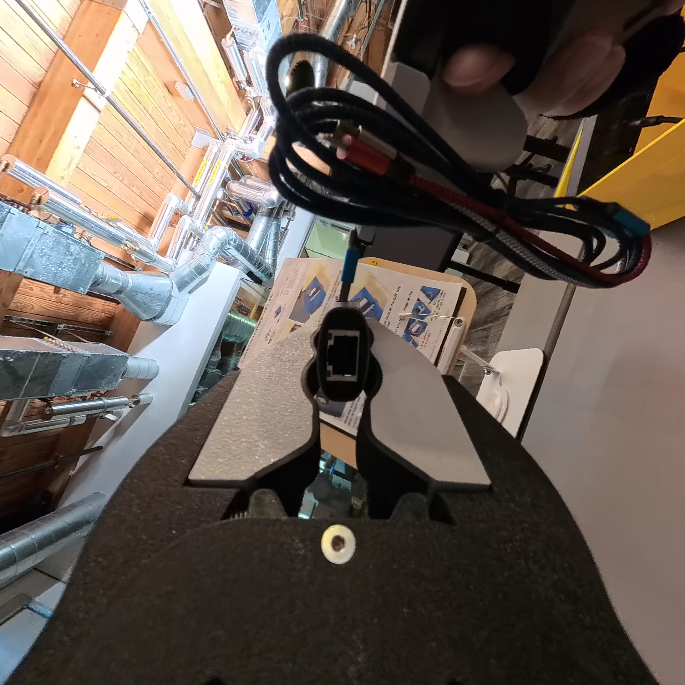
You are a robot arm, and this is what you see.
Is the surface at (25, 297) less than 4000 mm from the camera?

yep

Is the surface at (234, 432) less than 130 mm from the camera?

yep

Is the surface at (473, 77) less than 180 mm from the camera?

yep

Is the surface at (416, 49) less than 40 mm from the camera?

nope

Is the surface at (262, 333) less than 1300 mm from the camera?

yep

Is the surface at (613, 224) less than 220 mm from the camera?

yep

